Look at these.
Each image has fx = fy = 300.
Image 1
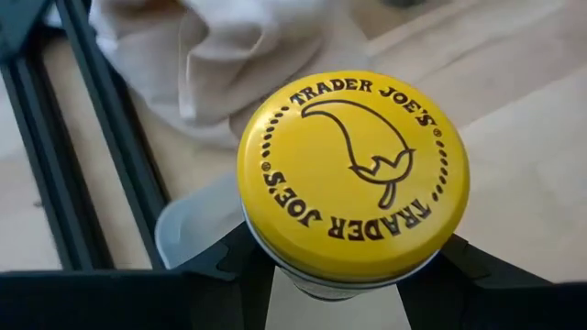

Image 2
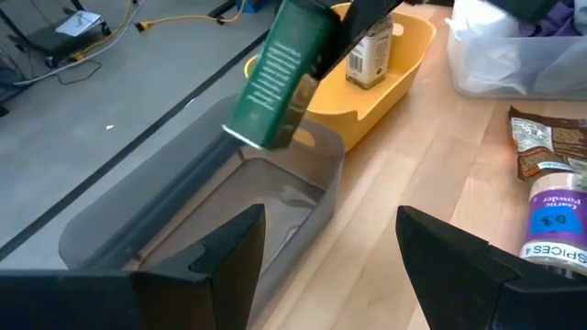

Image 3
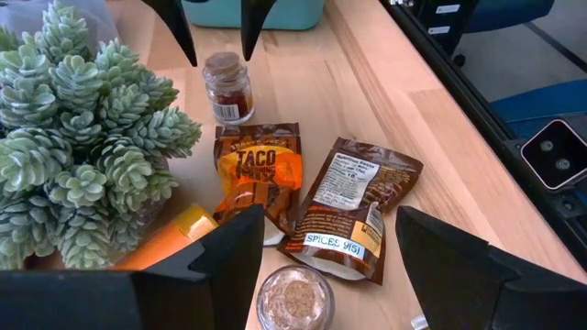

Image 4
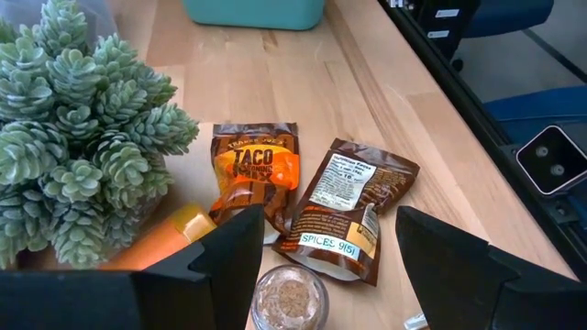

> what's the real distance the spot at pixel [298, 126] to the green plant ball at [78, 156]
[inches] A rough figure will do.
The actual distance between the spot at pixel [298, 126] and the green plant ball at [78, 156] is close to 7 inches.
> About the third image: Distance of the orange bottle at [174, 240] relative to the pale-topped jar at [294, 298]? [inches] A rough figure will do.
The segment joining the pale-topped jar at [294, 298] and the orange bottle at [174, 240] has a length of 3 inches.
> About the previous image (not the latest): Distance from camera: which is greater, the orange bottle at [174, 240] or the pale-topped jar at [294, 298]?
For the orange bottle at [174, 240] versus the pale-topped jar at [294, 298], the deeper object is the orange bottle.
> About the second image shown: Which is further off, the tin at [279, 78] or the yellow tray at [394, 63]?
Comparing the tin at [279, 78] with the yellow tray at [394, 63], the object at greater depth is the yellow tray.
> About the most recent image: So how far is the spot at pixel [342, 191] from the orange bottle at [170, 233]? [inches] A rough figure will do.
The spot at pixel [342, 191] and the orange bottle at [170, 233] sit about 5 inches from each other.
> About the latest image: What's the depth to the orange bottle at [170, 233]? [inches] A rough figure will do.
The orange bottle at [170, 233] is at a depth of 7 inches.
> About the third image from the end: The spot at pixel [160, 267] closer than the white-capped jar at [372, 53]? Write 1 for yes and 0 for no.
1
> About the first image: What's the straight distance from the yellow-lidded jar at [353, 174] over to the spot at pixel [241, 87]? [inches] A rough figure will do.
Straight-line distance, the yellow-lidded jar at [353, 174] to the spot at pixel [241, 87]: 6 inches.
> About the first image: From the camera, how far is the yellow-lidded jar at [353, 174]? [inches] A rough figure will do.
Seen from the camera, the yellow-lidded jar at [353, 174] lies at a depth of 2 inches.
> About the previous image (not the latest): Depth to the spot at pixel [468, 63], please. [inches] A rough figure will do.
The range from the camera to the spot at pixel [468, 63] is 68 inches.
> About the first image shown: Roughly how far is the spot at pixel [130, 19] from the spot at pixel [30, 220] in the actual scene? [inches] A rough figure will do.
The spot at pixel [30, 220] lies at a distance from the spot at pixel [130, 19] of about 6 inches.
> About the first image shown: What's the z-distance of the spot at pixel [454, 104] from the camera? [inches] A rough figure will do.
Measured from the camera, the spot at pixel [454, 104] is 9 inches away.
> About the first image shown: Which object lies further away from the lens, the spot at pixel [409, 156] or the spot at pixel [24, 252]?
Of the spot at pixel [409, 156] and the spot at pixel [24, 252], the one with the larger depth is the spot at pixel [24, 252].
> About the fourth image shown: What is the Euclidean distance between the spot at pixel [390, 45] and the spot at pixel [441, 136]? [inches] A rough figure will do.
The Euclidean distance from the spot at pixel [390, 45] to the spot at pixel [441, 136] measures 6 inches.
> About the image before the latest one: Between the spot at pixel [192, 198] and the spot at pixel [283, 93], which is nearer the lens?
Of the spot at pixel [283, 93] and the spot at pixel [192, 198], the one in front from the camera's view is the spot at pixel [192, 198].
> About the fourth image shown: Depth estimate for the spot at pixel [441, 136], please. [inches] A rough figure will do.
The spot at pixel [441, 136] is at a depth of 11 inches.
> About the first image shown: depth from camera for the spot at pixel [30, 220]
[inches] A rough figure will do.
Along the camera's viewing axis, the spot at pixel [30, 220] is 8 inches out.
